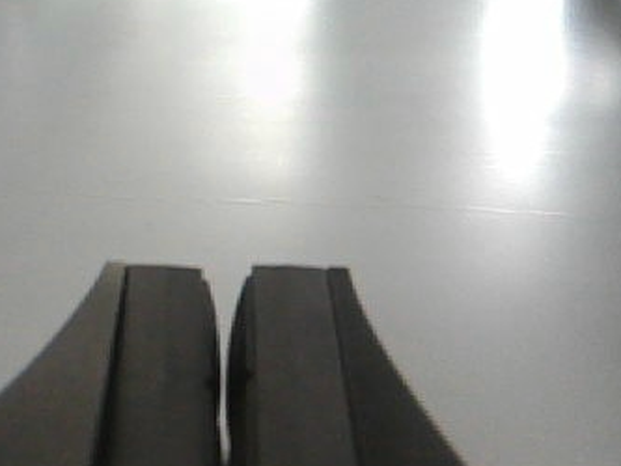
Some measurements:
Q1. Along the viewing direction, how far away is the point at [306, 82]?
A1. About 256.5 centimeters from the camera.

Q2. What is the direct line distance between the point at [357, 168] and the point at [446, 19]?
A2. I get 109.6 centimeters.

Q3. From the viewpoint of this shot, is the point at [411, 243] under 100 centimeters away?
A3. No

